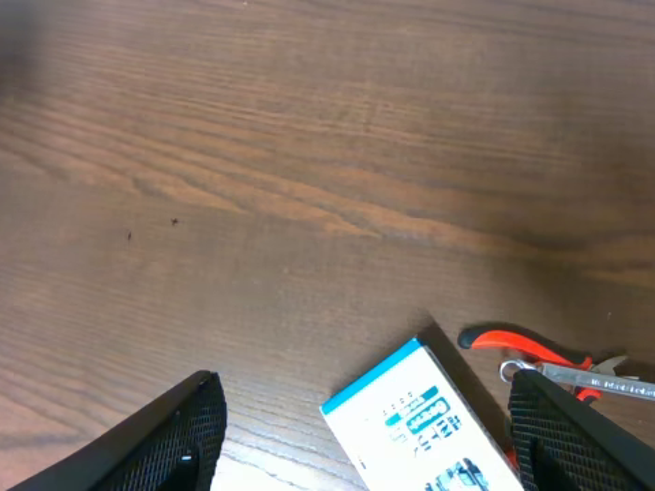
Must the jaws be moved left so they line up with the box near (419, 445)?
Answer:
No
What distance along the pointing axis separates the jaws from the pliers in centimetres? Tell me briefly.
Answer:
Something like 16.5 centimetres.
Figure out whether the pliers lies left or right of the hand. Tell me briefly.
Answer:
Hmm, right.
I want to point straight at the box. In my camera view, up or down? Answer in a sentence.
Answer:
It's down.
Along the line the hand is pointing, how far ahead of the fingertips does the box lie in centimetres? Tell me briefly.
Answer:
11.1 centimetres or so.
